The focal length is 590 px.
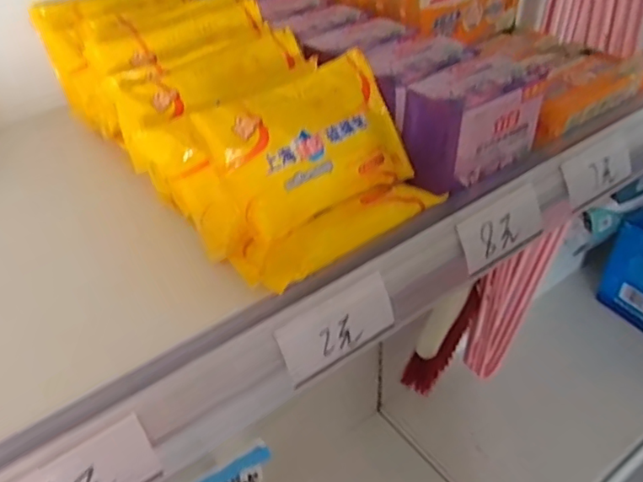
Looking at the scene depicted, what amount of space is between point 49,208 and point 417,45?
298mm

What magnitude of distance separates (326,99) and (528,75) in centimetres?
12.1

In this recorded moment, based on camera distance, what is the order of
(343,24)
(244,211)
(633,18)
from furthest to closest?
1. (633,18)
2. (343,24)
3. (244,211)

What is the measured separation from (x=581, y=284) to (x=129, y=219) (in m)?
1.306

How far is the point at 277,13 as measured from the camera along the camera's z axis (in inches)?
18.20

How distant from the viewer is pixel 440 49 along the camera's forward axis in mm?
386

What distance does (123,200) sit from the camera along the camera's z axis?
461 millimetres

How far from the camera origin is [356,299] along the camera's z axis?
0.323 metres

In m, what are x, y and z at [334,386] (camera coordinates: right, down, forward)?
(0.025, 0.289, 1.181)

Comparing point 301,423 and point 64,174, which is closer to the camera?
point 64,174

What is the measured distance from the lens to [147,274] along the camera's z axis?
47.1cm

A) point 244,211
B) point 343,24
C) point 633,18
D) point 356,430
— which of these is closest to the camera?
point 244,211

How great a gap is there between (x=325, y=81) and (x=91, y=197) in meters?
0.229

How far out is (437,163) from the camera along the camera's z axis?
34.8 cm

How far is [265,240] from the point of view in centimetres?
29.3

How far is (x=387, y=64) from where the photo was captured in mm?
370

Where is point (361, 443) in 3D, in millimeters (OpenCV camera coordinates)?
(83, 415, 1216)

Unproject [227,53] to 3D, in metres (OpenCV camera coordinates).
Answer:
(-0.055, -0.110, 0.347)

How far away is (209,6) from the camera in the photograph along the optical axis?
0.409 metres

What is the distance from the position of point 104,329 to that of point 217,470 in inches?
17.97

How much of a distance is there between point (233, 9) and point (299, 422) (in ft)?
3.173

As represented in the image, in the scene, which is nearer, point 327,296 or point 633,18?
point 327,296

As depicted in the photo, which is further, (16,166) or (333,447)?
(333,447)
